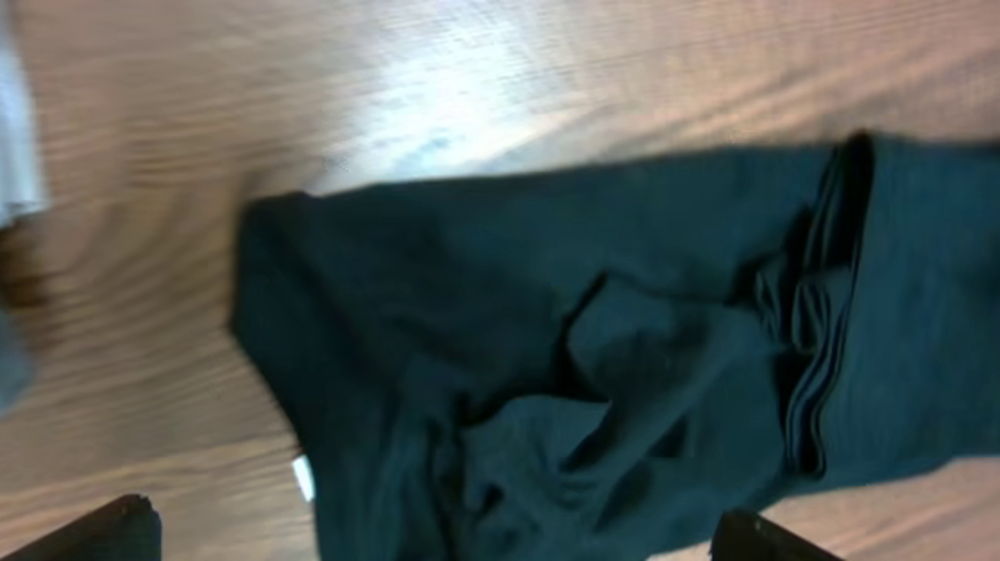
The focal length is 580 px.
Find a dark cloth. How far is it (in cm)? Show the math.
Position in the image: (585, 356)
Endpoints: (612, 166), (652, 552)
Size in the image = sqrt((652 - 612)^2 + (552 - 166)^2) = 388 px
True size ≈ 20.3 cm
Distance from the camera = focal length * true size / size in the image = 580 * 20.3 / 388 = 30.3 cm
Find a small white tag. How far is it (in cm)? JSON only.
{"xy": [303, 472], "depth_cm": 29.8}
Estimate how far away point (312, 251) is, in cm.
26.1
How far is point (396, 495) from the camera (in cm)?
29.2
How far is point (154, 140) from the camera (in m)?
0.247
